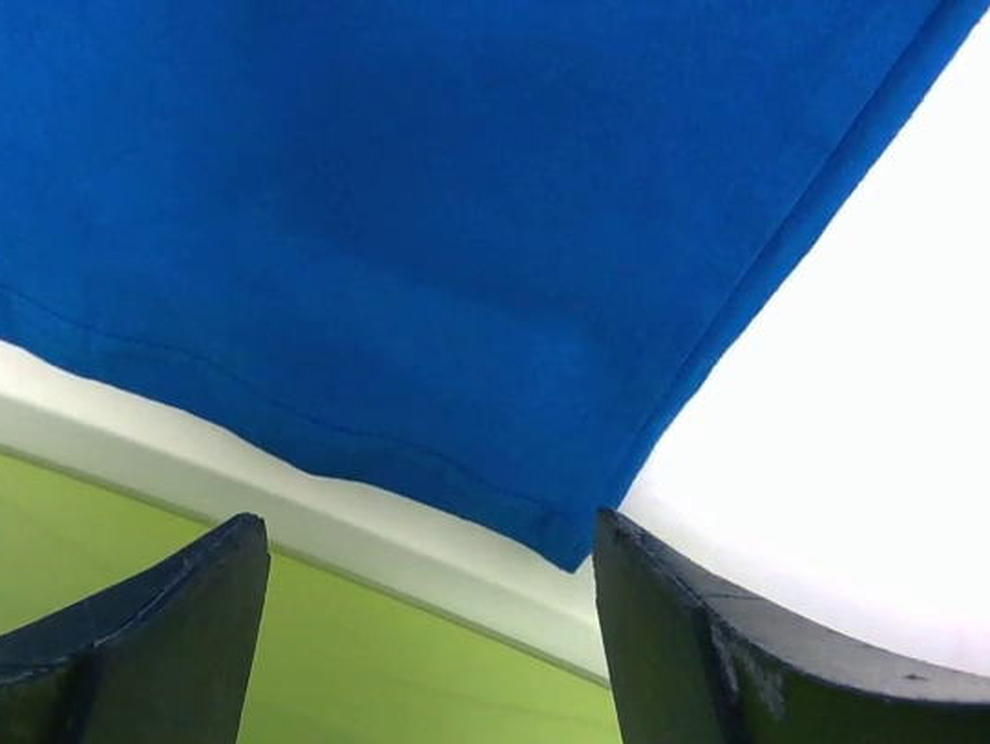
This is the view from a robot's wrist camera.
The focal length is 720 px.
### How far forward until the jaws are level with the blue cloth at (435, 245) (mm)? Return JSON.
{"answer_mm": 45}

